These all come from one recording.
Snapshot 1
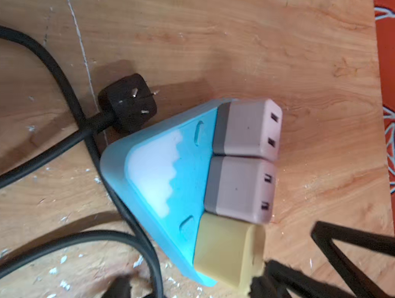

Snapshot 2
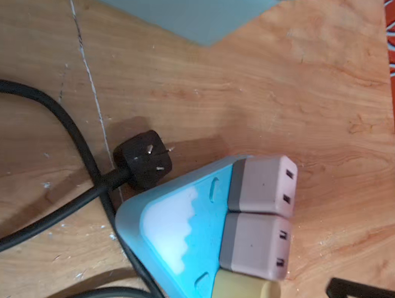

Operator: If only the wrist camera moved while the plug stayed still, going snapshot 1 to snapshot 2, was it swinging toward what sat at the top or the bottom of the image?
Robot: The top
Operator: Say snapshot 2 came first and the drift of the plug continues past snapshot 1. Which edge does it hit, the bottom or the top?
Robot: The top
